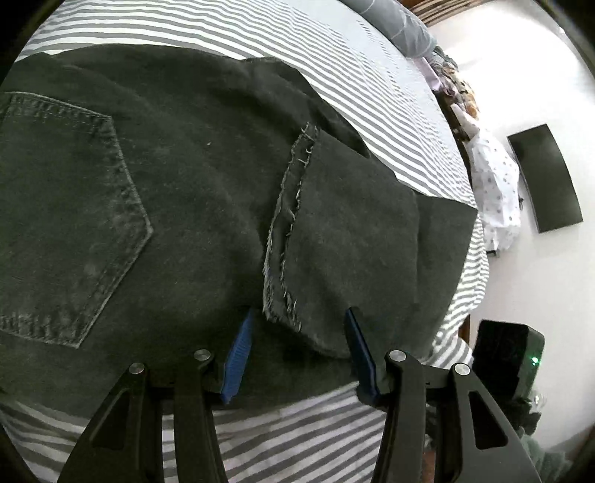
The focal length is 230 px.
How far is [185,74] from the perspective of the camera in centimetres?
8.7

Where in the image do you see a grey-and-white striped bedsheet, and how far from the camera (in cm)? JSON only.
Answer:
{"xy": [282, 431], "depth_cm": 12.2}

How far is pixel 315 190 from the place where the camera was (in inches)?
5.45

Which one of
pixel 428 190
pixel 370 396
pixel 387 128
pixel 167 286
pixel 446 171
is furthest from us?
pixel 446 171

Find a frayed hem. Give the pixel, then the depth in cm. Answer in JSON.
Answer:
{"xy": [286, 230], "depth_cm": 12.4}

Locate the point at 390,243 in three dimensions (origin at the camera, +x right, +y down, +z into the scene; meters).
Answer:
(0.079, -0.007, 0.186)

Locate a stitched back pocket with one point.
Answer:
(70, 219)

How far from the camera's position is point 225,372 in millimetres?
65

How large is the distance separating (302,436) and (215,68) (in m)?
0.254

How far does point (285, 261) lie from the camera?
0.120 meters

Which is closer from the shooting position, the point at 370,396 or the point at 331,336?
the point at 370,396

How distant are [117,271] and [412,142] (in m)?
0.427

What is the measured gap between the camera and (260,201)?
0.123m

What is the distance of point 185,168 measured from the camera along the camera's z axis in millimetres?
93

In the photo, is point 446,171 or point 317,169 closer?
point 317,169

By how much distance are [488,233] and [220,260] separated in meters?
1.792

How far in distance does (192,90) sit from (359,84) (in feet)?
0.888

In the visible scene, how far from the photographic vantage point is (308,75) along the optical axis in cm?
18.8

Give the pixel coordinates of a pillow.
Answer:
[394,26]

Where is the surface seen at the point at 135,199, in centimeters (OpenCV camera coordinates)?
(-6.9, -2.2, 7.7)

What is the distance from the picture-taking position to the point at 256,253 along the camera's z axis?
0.376 feet

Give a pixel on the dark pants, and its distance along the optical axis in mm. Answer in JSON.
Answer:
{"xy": [167, 193], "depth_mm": 87}
